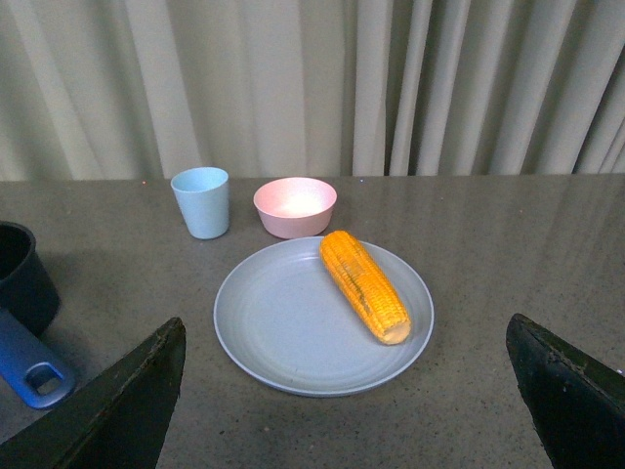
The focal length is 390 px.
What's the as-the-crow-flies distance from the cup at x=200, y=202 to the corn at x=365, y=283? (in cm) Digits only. 24.8
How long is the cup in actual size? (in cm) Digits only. 10.3
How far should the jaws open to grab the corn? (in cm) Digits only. 4.6
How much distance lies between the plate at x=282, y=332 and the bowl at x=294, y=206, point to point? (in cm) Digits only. 25.3
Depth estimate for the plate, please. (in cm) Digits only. 40.2
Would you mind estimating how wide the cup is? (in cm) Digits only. 6.7
